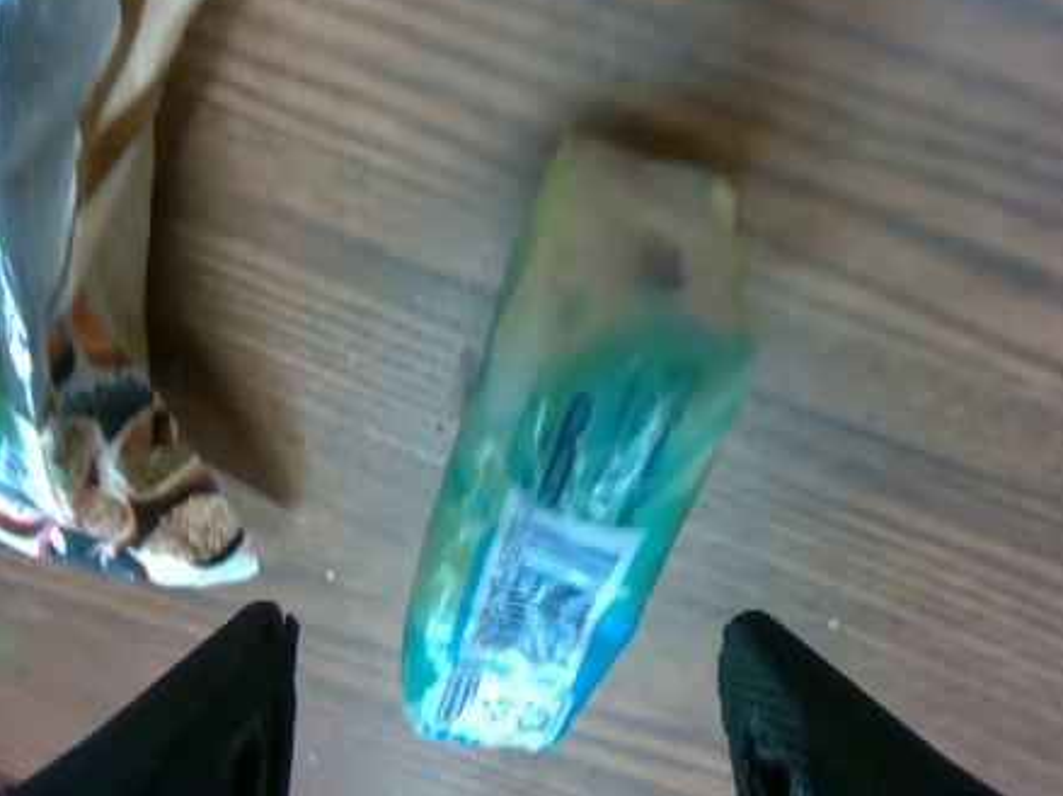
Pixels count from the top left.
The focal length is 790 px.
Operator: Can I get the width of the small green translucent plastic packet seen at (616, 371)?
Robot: 2.8 cm
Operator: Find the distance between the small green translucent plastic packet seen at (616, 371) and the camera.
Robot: 7.9 cm
